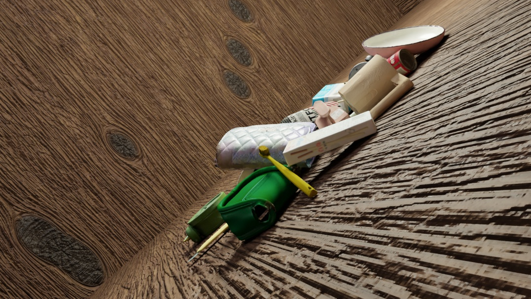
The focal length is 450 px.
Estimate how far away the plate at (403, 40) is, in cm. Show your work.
Opposite edges: (362, 45), (444, 35)
Real size ≈ 19.5 cm
Apparent size = sqrt((444 - 362)^2 + (45 - 35)^2) = 83 px
Depth = focal length * real size / apparent size = 450 * 19.5 / 83 = 105.7 cm
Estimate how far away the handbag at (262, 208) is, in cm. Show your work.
Opposite edges: (231, 231), (286, 177)
Real size ≈ 12.8 cm
Apparent size = sqrt((286 - 231)^2 + (231 - 177)^2) = 77 px
Depth = focal length * real size / apparent size = 450 * 12.8 / 77 = 74.8 cm
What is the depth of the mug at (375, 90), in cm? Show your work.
Opposite edges: (351, 109), (395, 69)
Real size ≈ 11.3 cm
Apparent size = sqrt((395 - 351)^2 + (109 - 69)^2) = 59 px
Depth = focal length * real size / apparent size = 450 * 11.3 / 59 = 86.2 cm
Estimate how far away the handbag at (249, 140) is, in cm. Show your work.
Opposite edges: (222, 136), (314, 130)
Real size ≈ 19.0 cm
Apparent size = sqrt((314 - 222)^2 + (136 - 130)^2) = 92 px
Depth = focal length * real size / apparent size = 450 * 19.0 / 92 = 92.9 cm
